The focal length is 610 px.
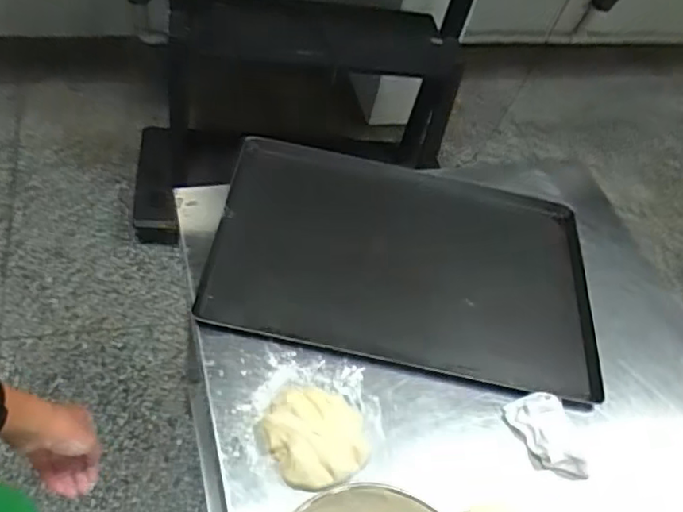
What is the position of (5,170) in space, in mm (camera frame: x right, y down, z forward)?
(-1012, -258, 1764)

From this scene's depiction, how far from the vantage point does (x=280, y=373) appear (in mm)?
812

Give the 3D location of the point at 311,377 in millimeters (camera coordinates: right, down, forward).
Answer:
(-41, 165, 814)

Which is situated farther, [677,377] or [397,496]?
[677,377]

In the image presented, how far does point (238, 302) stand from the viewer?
0.914 meters

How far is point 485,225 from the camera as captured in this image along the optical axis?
1.056 meters

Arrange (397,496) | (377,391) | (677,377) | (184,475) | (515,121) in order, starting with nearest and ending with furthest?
(397,496)
(377,391)
(677,377)
(184,475)
(515,121)

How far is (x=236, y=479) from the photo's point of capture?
0.715 meters

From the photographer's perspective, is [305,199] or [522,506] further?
[305,199]

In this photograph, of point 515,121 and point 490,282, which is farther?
point 515,121

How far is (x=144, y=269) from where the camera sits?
168.3 cm

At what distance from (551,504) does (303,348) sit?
0.390m

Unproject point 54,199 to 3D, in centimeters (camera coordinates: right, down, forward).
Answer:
(-84.2, -16.5, 172.7)

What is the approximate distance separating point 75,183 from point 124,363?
24.39 inches

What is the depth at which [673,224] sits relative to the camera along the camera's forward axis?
7.506 feet

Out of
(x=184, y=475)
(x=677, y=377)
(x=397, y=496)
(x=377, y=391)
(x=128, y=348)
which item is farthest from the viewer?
(x=128, y=348)

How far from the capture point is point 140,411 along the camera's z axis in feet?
4.775

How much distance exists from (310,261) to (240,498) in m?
0.399

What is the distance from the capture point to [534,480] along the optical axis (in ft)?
2.721

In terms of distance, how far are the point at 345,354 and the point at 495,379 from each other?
0.221 metres

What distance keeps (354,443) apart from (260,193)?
442 mm

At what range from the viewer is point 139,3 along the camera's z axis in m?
1.869

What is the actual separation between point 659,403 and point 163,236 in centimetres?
126.9
